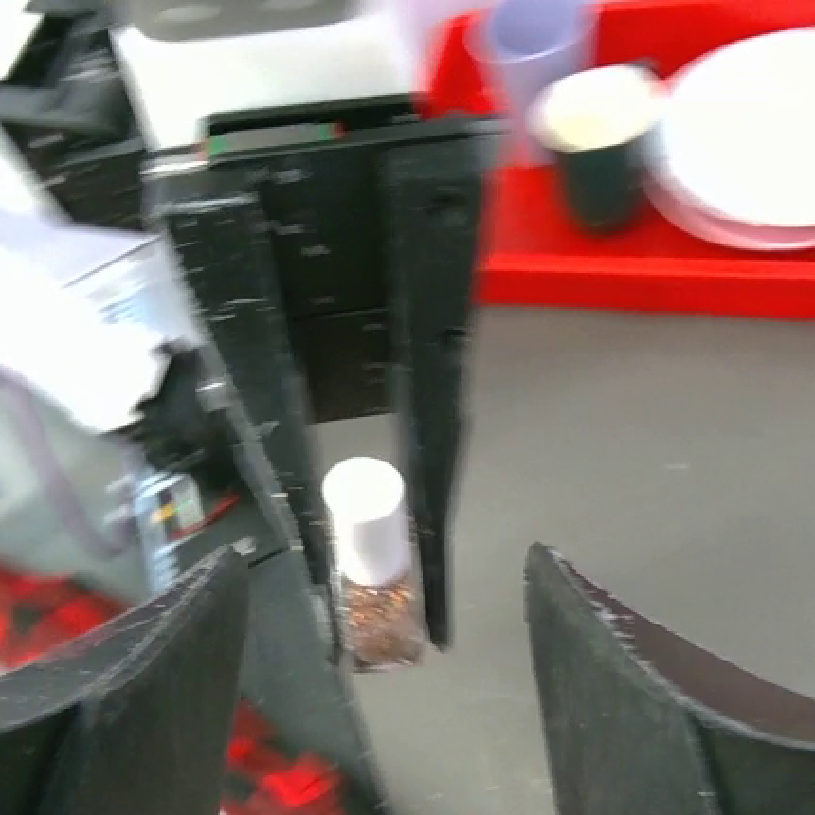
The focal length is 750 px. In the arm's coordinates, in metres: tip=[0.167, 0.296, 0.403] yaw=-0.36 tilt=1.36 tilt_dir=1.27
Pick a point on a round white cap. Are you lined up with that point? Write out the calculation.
Round white cap: at (362, 488)
Where the gripper would land if lowered vertically: (438, 624)
Error right in the picture: about -0.006 m
Error up in the picture: about 0.017 m
Picture right, in the arm's axes = (cos(yaw), sin(yaw)) = (cos(-0.36), sin(-0.36)) = (0.936, -0.352)
Picture up, in the arm's axes = (-sin(yaw), cos(yaw)) = (0.352, 0.936)
Move = error right * picture right + error up * picture up = -0.006 * (0.936, -0.352) + 0.017 * (0.352, 0.936) = (0.000, 0.018) m
New position = tip + move = (0.167, 0.296) + (0.000, 0.018) = (0.167, 0.314) m
Distance to move = sqrt(0.000^2 + 0.018^2) = 0.018 m
Lined up (within 0.02 m)? 0.018 < 0.02, so yes
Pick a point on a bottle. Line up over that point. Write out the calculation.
Bottle: at (376, 582)
Where the gripper would land if lowered vertically: (438, 624)
Error right in the picture: about -0.010 m
Error up in the picture: about 0.005 m
Picture right, in the arm's axes = (cos(yaw), sin(yaw)) = (cos(-0.36), sin(-0.36)) = (0.936, -0.352)
Picture up, in the arm's axes = (-sin(yaw), cos(yaw)) = (0.352, 0.936)
Move = error right * picture right + error up * picture up = -0.010 * (0.936, -0.352) + 0.005 * (0.352, 0.936) = (-0.008, 0.008) m
New position = tip + move = (0.167, 0.296) + (-0.008, 0.008) = (0.159, 0.304) m
Distance to move = sqrt((-0.008)^2 + 0.008^2) = 0.011 m
Already lined up (within 0.02 m)? 0.011 < 0.02, so yes
